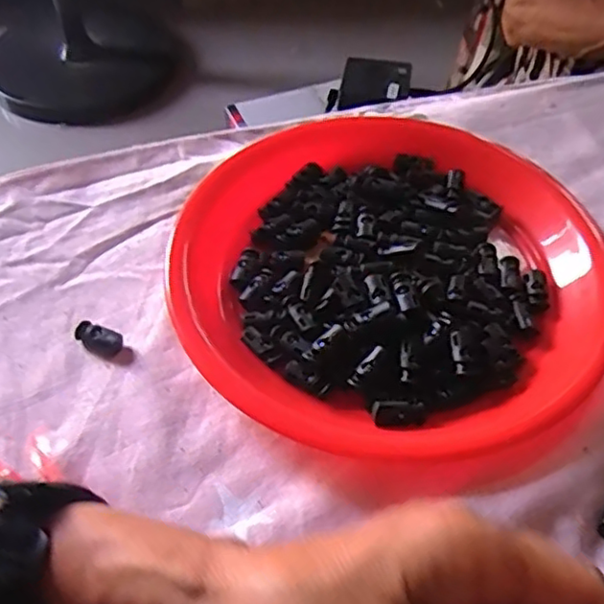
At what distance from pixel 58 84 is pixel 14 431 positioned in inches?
48.00

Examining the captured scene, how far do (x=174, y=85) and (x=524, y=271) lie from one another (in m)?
1.124

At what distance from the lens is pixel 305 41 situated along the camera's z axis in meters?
1.501

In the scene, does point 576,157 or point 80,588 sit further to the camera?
point 576,157

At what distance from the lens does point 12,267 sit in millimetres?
395

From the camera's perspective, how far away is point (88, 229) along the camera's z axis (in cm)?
42.1

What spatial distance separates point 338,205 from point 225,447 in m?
0.181

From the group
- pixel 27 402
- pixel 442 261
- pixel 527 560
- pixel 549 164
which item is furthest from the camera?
pixel 549 164

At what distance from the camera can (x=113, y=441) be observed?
12.78 inches

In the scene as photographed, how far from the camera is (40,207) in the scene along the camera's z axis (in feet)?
1.409

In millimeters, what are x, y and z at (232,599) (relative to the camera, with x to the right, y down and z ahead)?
(-21, 90, 182)

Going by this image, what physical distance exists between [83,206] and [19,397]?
15.2 centimetres

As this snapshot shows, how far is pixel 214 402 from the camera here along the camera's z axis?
34.6 cm

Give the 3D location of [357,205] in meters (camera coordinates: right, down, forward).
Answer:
(0.036, -0.062, 0.423)

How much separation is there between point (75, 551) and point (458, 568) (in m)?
0.124

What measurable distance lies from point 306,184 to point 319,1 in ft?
4.092

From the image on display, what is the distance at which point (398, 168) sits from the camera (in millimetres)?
448

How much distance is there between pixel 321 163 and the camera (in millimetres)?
446

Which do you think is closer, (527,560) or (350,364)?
(527,560)

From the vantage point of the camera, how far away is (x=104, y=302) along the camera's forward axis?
15.13 inches

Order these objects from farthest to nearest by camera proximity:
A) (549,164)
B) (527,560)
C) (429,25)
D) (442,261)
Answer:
(429,25)
(549,164)
(442,261)
(527,560)

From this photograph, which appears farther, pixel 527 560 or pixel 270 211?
pixel 270 211

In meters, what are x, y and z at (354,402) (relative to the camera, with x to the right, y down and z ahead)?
(0.028, 0.054, 0.339)
